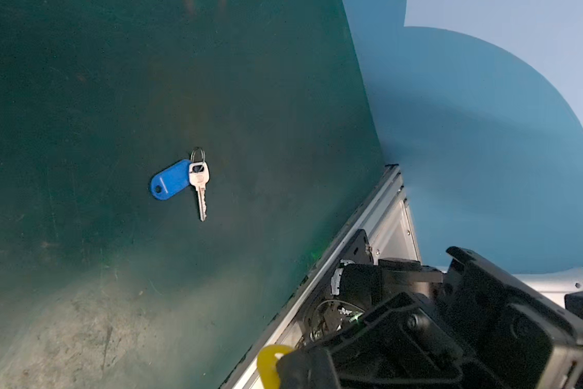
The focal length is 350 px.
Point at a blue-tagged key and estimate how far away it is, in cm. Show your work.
Location: (170, 180)
Edges: (151, 192), (188, 171)
Apparent size = sqrt((188 - 151)^2 + (192 - 171)^2) = 43 px
True size ≈ 3.6 cm
Depth = focal length * true size / apparent size = 350 * 3.6 / 43 = 29.3 cm
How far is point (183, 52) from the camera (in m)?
0.33
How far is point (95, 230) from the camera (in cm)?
25.8
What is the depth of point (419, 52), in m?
0.63
